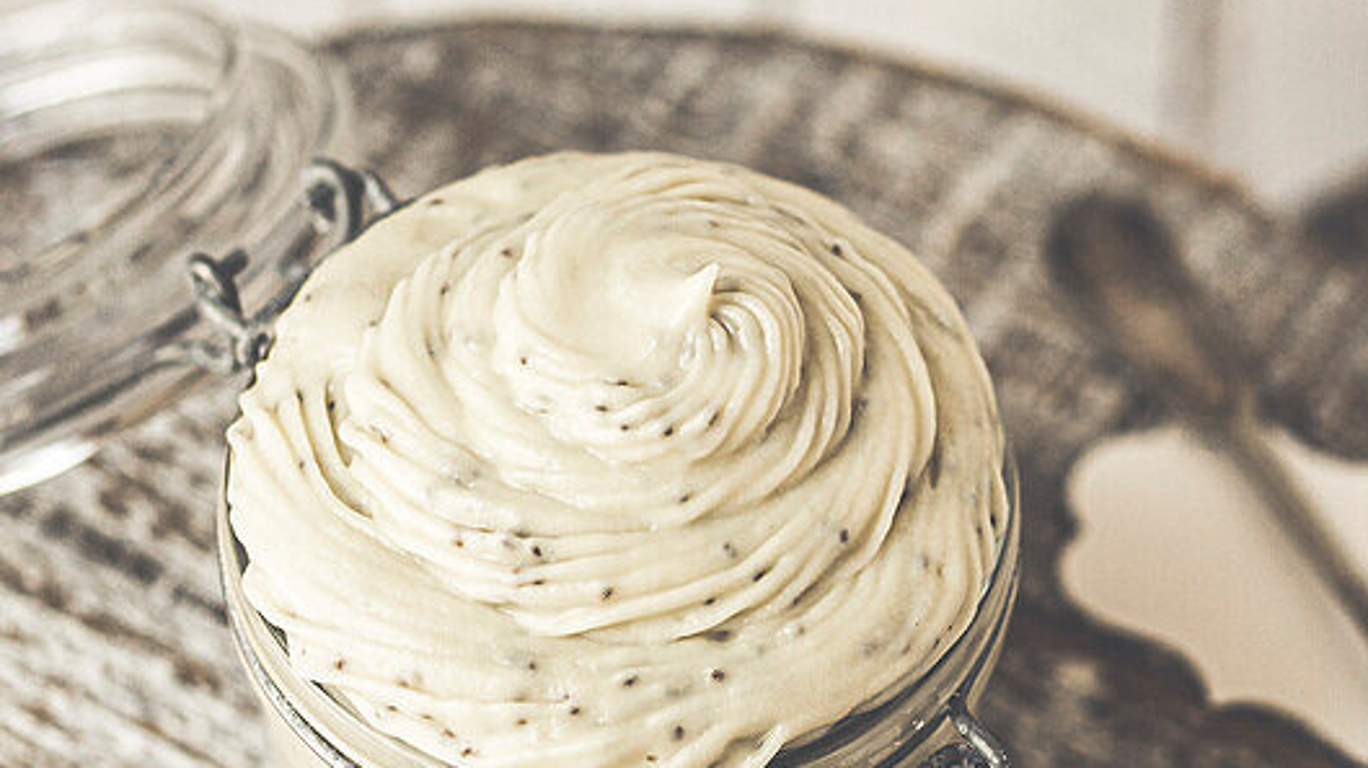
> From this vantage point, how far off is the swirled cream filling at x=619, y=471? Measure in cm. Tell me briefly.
Depth: 42.2 cm.
